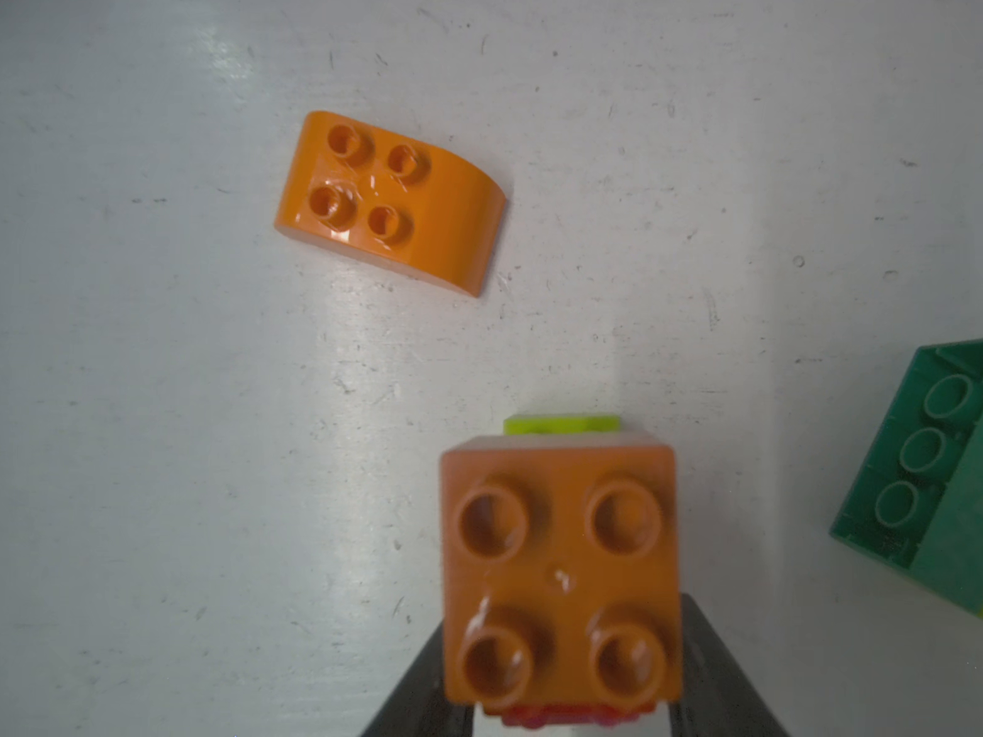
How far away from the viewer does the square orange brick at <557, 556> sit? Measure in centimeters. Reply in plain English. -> 6.2 centimeters from the camera.
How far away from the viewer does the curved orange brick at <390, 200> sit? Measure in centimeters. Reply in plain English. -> 11.8 centimeters from the camera.
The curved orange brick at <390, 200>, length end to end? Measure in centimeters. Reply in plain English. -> Maybe 6.0 centimeters.
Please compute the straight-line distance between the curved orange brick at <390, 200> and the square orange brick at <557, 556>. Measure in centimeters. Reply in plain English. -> I get 10.0 centimeters.
